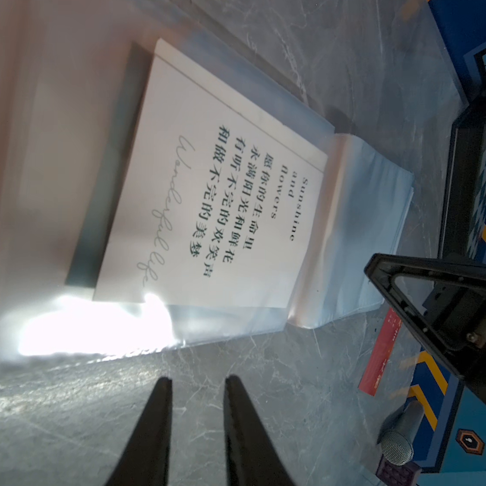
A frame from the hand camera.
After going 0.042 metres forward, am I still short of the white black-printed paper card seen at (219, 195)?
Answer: yes
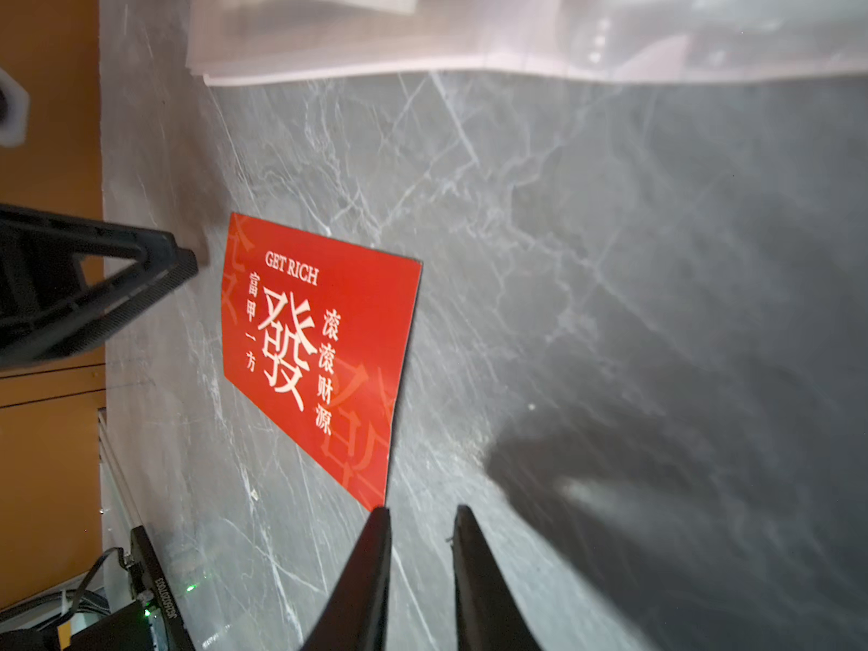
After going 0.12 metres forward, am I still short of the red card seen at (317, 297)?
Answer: no
